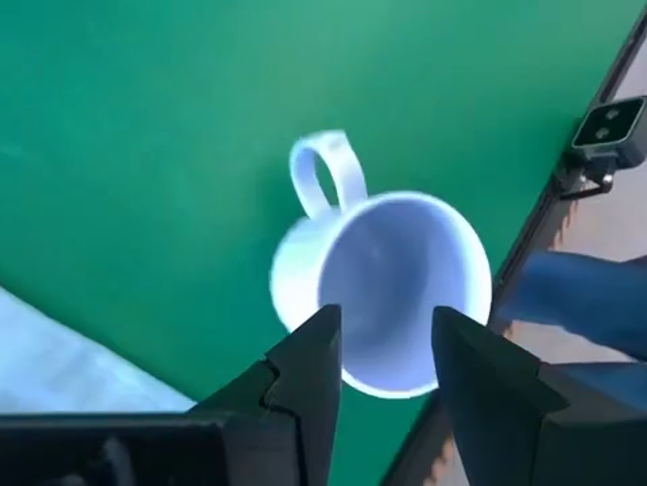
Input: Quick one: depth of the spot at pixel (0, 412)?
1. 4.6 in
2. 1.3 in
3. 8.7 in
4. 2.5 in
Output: 3. 8.7 in
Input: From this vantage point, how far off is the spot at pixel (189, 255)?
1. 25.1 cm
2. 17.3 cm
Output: 1. 25.1 cm
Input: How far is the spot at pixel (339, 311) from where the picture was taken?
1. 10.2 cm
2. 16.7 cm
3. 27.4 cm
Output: 1. 10.2 cm
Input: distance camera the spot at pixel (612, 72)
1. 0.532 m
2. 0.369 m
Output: 2. 0.369 m
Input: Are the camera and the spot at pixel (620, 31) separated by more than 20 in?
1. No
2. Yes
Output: 1. No
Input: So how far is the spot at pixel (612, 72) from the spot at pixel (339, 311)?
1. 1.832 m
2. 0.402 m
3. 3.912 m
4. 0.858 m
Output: 2. 0.402 m
